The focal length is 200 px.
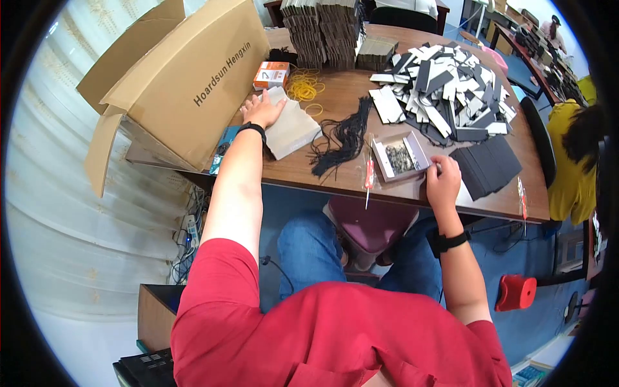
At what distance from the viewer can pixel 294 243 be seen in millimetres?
524

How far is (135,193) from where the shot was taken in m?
0.779

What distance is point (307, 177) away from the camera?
0.443m

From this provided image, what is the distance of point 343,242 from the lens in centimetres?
80.5

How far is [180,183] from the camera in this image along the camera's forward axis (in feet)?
3.854

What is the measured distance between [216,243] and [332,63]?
0.628 m

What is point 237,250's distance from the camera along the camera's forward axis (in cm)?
21.0

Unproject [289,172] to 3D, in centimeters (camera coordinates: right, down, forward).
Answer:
(-4.5, -3.5, 45.9)

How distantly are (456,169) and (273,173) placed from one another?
411 millimetres

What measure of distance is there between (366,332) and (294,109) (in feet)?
1.619

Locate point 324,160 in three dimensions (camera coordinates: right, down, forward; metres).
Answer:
(0.034, -0.060, 0.452)

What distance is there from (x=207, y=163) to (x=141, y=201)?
2.305 ft

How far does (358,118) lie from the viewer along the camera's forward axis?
476 mm

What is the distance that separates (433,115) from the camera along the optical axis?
1.340ft

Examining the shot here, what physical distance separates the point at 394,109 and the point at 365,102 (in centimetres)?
8.4

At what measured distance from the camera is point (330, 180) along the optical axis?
0.433m

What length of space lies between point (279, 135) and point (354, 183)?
0.699 feet

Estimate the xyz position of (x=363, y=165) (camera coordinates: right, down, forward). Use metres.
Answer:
(0.121, -0.049, 0.431)
